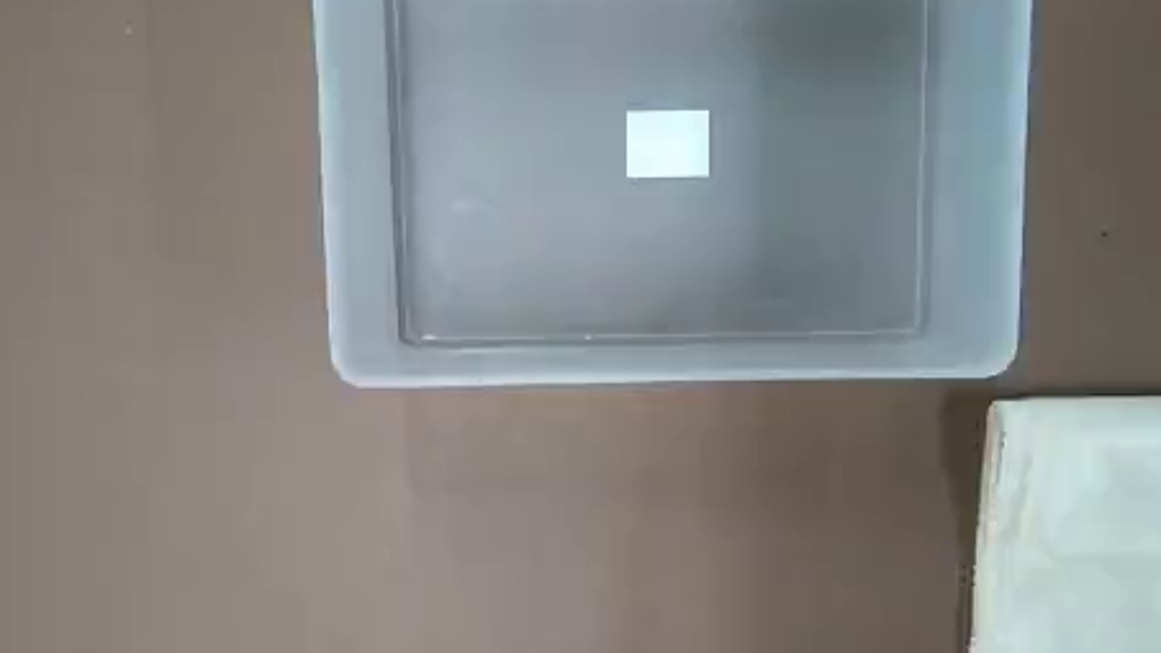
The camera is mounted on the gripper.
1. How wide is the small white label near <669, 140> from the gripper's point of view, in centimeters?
Maybe 4.4 centimeters.
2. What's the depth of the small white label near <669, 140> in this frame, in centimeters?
Roughly 55.4 centimeters from the viewpoint.
